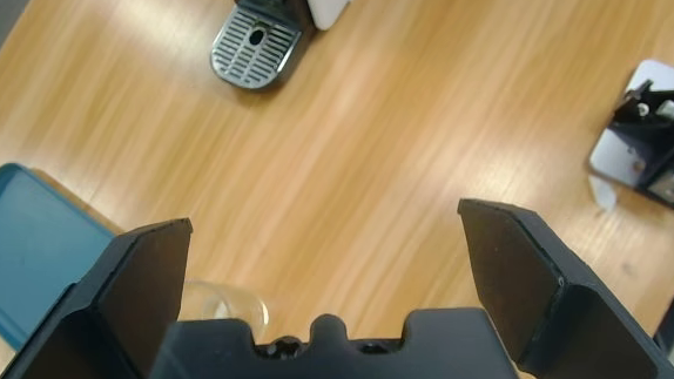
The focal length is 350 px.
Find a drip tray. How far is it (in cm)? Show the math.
Pixel: (253, 46)
Opposite edges: (239, 86), (266, 18)
Size in the image = √((266 - 239)² + (86 - 18)²) = 73 px
Physical size ≈ 7.4 cm
Depth = focal length × physical size / size in the image = 350 × 7.4 / 73 = 35.5 cm
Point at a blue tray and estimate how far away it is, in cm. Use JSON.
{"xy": [26, 243], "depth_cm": 40.3}
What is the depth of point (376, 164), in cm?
33.3
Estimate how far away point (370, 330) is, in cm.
31.5
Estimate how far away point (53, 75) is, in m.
0.424
